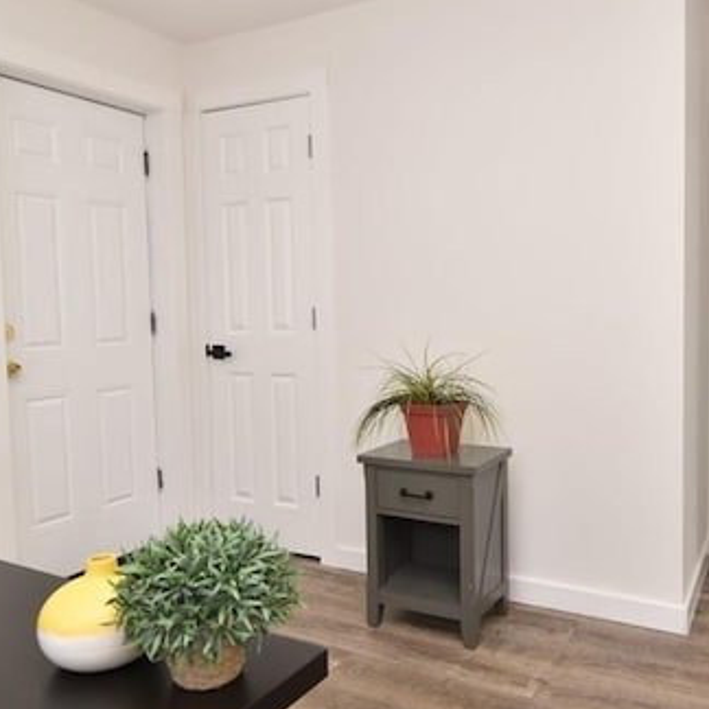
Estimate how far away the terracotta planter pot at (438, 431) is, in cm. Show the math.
Opposite edges: (403, 418), (464, 418)
Real size ~ 20.9 cm
Size in pixels = 464 - 403 = 61 px
Focal length ~ 710 px
Depth = focal length * real size / size in pixels = 710 * 20.9 / 61 = 243.3 cm
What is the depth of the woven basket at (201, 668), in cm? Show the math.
Opposite edges: (169, 675), (247, 661)
Real size ~ 9.3 cm
Size in pixels = sqrt((247 - 169)**2 + (675 - 661)**2) = 79 px
Depth = focal length * real size / size in pixels = 710 * 9.3 / 79 = 83.6 cm
